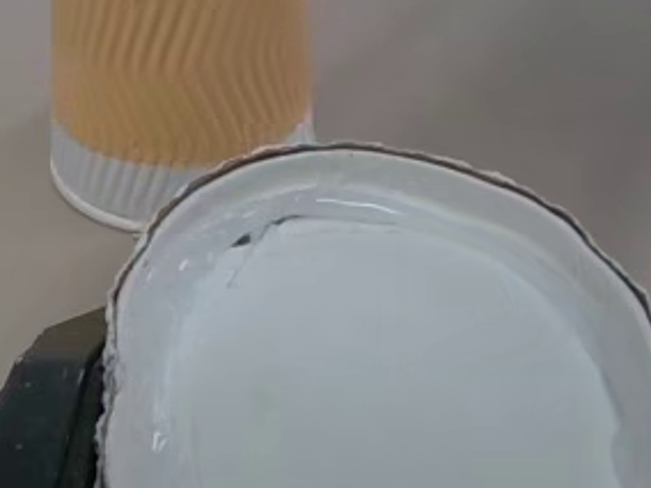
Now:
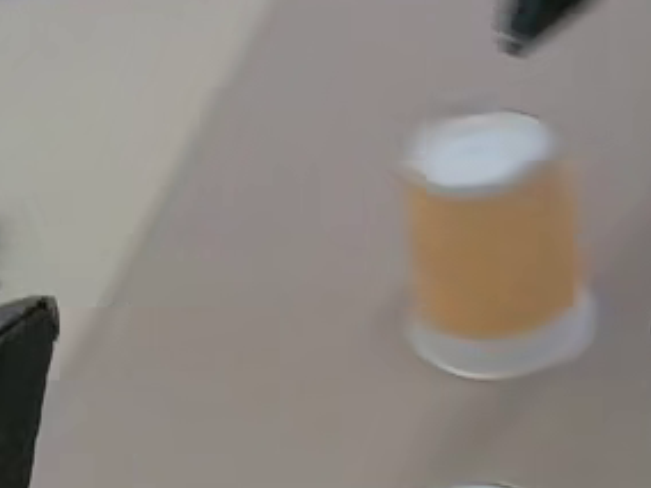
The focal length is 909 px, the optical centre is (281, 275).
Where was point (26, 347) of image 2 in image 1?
on the gripper
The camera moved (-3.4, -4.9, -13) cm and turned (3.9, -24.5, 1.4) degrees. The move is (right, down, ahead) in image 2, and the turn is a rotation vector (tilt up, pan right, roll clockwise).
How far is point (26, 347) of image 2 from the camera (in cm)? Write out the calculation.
Match in image 1: it moves with the camera, so can't triangulate
Depth by eye ~ 9.1 cm
